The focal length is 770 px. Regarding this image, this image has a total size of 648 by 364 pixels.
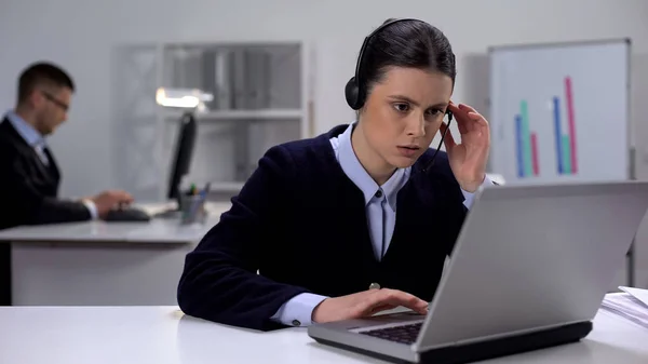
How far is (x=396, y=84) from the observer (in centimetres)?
132

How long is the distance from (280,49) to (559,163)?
188cm

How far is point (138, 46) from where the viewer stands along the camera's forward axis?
5004 millimetres

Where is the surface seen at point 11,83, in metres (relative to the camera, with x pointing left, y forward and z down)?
(2.06, 5.07, -0.65)

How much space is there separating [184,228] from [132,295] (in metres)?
0.38

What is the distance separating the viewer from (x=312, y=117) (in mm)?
5023

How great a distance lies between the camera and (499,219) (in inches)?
32.3

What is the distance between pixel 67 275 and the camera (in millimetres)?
2932

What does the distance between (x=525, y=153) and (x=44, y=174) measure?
2.80m

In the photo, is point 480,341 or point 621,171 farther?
point 621,171

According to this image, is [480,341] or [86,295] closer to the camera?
[480,341]

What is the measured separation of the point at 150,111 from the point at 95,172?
1.78 feet

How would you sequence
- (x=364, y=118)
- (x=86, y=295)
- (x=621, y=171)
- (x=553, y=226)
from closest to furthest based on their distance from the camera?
(x=553, y=226), (x=364, y=118), (x=86, y=295), (x=621, y=171)

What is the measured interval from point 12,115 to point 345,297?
3.11 m

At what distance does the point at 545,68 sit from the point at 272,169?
11.9 ft

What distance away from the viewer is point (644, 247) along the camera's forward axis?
480 centimetres

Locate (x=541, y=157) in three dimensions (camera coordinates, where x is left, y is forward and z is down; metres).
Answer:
(-1.34, 4.75, -0.15)

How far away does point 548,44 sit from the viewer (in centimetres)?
468

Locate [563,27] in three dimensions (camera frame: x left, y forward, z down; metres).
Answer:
(-1.52, 4.89, -0.98)

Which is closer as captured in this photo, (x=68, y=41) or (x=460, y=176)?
(x=460, y=176)

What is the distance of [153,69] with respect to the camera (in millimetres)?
5004

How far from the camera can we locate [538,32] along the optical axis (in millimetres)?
4895

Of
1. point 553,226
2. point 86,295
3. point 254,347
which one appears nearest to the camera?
point 553,226
